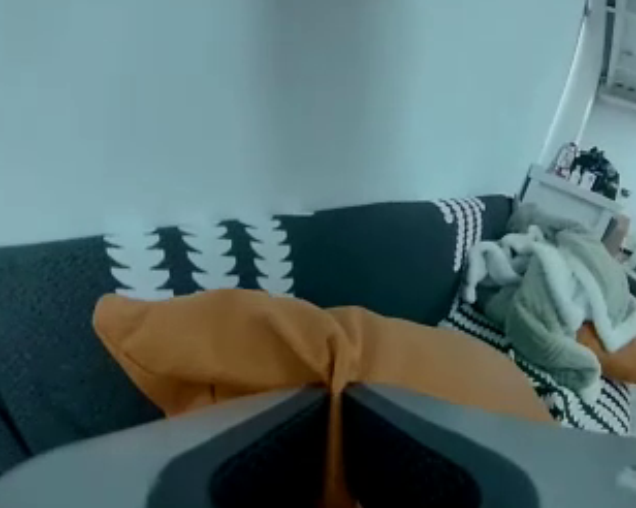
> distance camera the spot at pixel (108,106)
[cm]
20.6
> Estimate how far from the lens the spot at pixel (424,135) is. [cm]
54.0
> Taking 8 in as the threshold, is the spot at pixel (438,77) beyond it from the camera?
yep
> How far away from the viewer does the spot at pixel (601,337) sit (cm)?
55.0
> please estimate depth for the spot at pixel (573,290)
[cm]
61.8
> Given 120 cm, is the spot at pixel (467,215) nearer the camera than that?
yep
